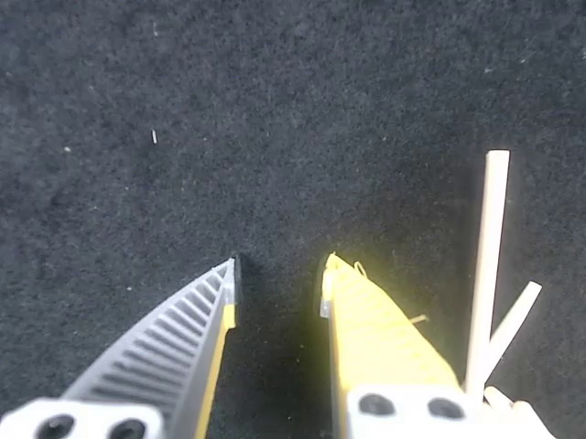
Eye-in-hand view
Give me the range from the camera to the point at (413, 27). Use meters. 0.136 meters
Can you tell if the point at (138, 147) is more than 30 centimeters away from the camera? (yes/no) No
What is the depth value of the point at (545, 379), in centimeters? 15.7 centimeters
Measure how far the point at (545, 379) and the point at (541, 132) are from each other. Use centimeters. 9.2 centimeters
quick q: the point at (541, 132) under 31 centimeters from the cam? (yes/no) Yes
